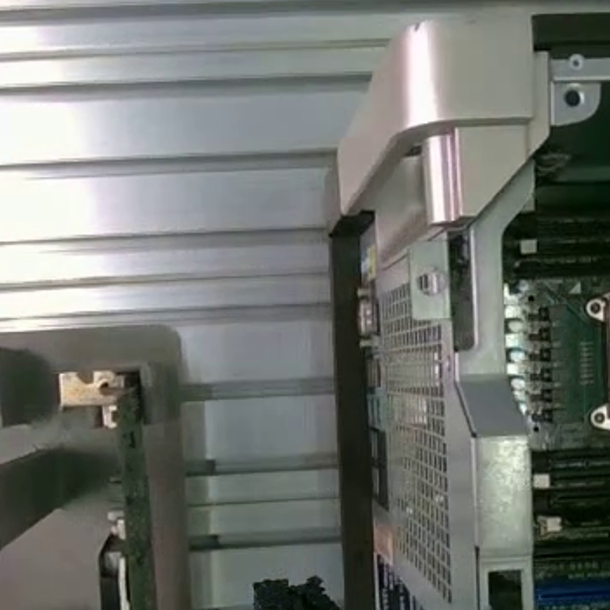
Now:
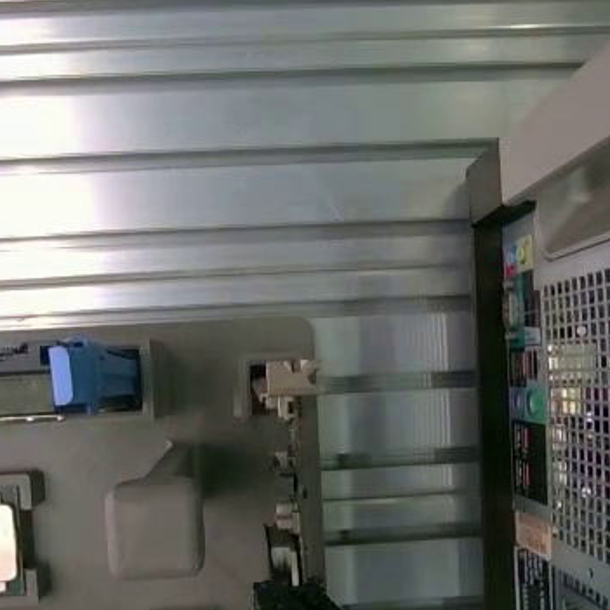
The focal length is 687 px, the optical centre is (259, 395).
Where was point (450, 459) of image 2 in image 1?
[315, 465]
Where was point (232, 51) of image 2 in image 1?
[98, 63]
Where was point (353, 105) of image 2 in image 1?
[218, 116]
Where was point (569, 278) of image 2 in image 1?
[393, 288]
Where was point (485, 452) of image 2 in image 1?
[343, 459]
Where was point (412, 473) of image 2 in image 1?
[277, 479]
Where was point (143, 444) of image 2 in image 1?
[2, 450]
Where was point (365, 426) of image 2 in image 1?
[233, 432]
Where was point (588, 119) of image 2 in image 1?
[374, 133]
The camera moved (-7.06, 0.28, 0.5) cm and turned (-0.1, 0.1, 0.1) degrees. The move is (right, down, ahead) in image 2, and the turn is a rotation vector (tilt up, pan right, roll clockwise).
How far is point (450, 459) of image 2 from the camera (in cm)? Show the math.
In image 1: (315, 465)
Lens distortion: small
Without the rotation = (315, 465) rotated by (0.1, -0.1, -0.1) degrees = (314, 464)
Shift in x = 314 - 450 = -136 px
Pixels from centre = 314 - 259 = 55 px
Depth = (focal length × move right - pixels from centre × move ahead) / shift = (687 × (-7.06) - 55 × 0.5) / (-136) = (-4850.22 - 27.5) / (-136) = -4877.72 / (-136) = 35.9 cm
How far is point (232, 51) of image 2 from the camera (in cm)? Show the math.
In image 1: (98, 63)
Lens distortion: small
Without the rotation = (98, 63) rotated by (0.1, -0.1, -0.1) degrees = (96, 62)
Shift in x = 96 - 232 = -136 px
Pixels from centre = 96 - 259 = -163 px
Depth = (focal length × move right - pixels from centre × move ahead) / shift = (687 × (-7.06) - (-163) × 0.5) / (-136) = (-4850.22 - (-81.5)) / (-136) = -4768.72 / (-136) = 35.1 cm
